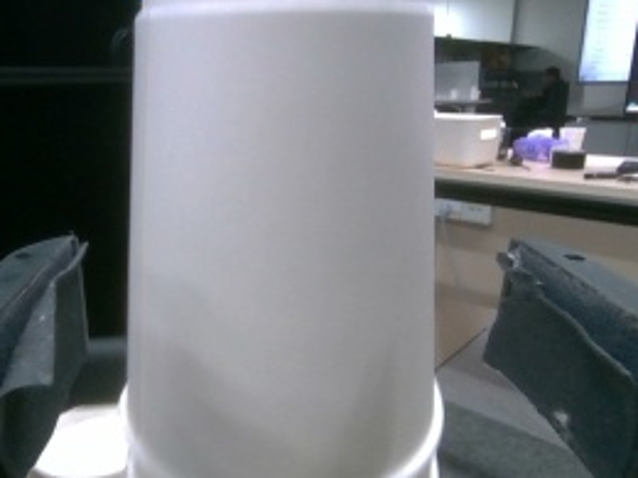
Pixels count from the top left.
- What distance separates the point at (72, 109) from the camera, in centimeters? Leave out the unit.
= 123
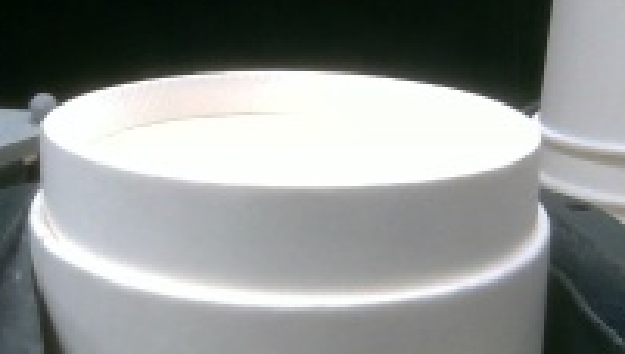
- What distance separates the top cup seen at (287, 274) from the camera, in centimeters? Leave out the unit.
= 6
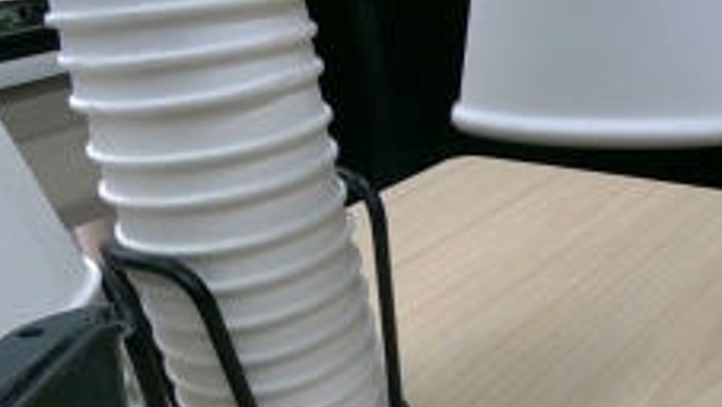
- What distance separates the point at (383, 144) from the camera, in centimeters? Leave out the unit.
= 169
